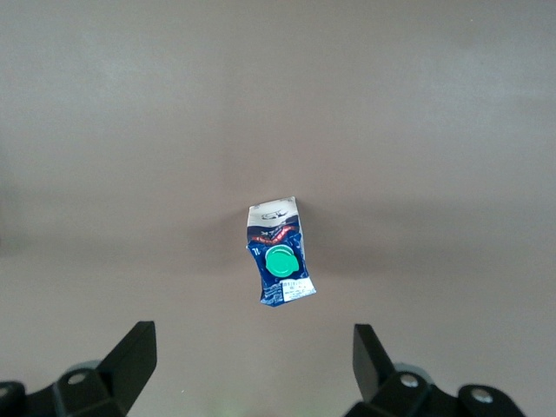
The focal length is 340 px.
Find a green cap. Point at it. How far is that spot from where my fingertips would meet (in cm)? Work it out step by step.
Where the fingertips would meet: pixel (258, 332), depth: about 16.4 cm
Green cap: pixel (282, 264), depth: about 35.5 cm
Ahead = object depth - fingertip depth = 35.5 - 16.4 = 19.1 cm
Right of the fingertips: about 1.4 cm
Down from the fingertips: about -0.2 cm
Straight-line distance = sqrt(ahead^2 + right^2 + down^2) = sqrt(19.1^2 + 1.4^2 + (-0.2)^2) = 19.2 cm
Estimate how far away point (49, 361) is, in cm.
60.1
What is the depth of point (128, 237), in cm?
54.8
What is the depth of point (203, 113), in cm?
50.4
